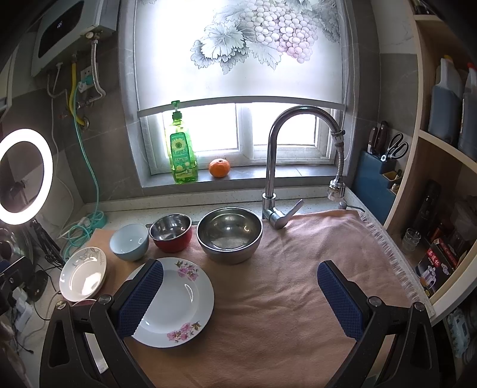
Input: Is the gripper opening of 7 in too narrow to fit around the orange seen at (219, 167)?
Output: No
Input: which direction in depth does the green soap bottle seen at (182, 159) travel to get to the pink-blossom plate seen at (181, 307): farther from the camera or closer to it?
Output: closer
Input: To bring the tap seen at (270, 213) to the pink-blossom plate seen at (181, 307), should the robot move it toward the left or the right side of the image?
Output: left
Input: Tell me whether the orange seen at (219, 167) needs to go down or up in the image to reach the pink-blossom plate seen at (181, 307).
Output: down
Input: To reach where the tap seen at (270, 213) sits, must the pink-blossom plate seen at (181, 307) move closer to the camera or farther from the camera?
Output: farther
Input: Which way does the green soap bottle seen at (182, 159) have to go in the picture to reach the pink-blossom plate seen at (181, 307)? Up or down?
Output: down
